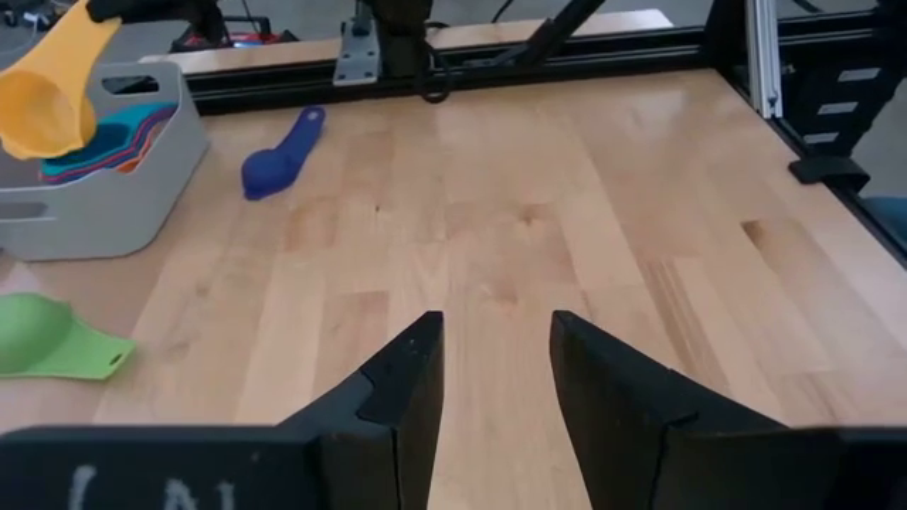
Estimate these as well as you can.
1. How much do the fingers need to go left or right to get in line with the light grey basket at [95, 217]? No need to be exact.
29 cm to the left.
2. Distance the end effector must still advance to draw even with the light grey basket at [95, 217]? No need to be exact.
25 cm.
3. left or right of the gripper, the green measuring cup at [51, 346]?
Left.
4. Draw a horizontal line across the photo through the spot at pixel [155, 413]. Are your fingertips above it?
Yes.
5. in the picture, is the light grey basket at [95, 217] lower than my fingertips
No.
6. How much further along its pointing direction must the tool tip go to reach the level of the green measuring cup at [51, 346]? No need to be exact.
18 cm.
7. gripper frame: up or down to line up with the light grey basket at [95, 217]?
Down.
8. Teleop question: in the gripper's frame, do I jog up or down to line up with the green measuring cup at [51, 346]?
Down.
